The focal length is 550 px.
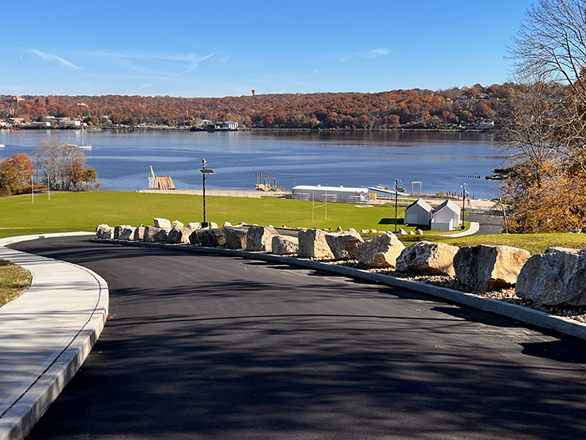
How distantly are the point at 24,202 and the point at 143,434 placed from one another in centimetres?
6071

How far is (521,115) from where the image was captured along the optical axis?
101 feet

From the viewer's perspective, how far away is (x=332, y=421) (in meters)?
5.16

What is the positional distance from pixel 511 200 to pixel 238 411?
108 ft

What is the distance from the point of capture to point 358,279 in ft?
41.5

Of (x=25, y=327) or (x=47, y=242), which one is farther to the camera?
(x=47, y=242)

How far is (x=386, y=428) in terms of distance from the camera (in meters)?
5.03

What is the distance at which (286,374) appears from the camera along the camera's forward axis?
250 inches

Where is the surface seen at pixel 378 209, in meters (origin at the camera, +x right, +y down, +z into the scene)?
(9.99, -1.21, 64.93)

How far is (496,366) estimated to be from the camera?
6.64 metres

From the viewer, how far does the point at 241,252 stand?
59.9 ft

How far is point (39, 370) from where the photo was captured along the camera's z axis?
6.20 m

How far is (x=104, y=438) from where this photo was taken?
4892 millimetres

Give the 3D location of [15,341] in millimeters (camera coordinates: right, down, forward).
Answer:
(-3843, 1679, 7460)

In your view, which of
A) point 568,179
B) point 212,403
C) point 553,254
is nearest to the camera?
point 212,403

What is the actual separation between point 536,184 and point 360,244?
16.2 metres

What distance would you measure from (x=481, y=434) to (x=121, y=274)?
1202cm

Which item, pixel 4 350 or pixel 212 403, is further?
pixel 4 350

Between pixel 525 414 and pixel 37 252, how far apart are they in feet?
73.6

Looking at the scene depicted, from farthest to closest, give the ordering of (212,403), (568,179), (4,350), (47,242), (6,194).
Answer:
(6,194) > (47,242) > (568,179) > (4,350) > (212,403)

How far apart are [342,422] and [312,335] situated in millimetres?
2753

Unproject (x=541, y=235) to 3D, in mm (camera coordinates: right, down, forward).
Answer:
(6575, 402, 14793)
